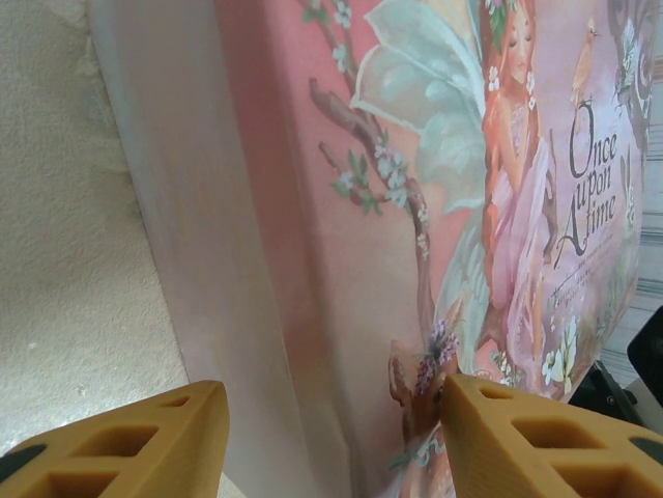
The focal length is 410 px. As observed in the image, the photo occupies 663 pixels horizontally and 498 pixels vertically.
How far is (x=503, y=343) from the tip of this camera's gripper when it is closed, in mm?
57

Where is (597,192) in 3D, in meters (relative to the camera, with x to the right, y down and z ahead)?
(0.111, -0.022, 0.164)

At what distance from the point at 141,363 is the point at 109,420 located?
64mm

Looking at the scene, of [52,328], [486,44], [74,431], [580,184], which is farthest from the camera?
[580,184]

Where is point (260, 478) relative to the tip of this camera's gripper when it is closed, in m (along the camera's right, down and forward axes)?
(-0.018, 0.027, 0.012)

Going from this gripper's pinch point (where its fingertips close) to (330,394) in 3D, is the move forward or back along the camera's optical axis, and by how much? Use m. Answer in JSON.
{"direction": "back", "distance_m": 0.024}

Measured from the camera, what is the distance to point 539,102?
0.114 meters

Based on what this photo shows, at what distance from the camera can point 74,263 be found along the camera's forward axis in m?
0.115

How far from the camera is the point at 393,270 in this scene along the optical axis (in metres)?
0.075

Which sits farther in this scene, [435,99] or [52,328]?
[52,328]

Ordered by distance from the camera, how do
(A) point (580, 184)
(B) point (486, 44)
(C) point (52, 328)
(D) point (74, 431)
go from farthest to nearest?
1. (A) point (580, 184)
2. (C) point (52, 328)
3. (B) point (486, 44)
4. (D) point (74, 431)

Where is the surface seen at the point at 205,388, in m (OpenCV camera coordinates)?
(-0.026, 0.030, 0.085)

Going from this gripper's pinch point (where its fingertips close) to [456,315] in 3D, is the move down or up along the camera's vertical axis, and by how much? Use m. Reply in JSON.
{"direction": "up", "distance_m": 0.018}

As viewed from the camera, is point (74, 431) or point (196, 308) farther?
point (196, 308)

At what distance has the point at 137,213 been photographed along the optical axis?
126 millimetres

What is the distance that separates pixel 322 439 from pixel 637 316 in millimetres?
683

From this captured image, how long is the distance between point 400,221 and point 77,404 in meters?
0.112

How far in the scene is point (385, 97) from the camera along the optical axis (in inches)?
2.72

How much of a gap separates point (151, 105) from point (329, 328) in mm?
63

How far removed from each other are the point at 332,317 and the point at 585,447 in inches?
1.80

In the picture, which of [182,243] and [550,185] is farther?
[550,185]

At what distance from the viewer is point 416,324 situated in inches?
3.24

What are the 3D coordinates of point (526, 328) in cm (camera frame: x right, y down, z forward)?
(6.5, 2.6, 13.0)

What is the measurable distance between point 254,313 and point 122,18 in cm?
7.1

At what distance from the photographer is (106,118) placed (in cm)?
11.7

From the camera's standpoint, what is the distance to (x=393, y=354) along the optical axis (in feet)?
0.254

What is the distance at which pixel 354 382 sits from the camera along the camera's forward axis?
0.071 meters
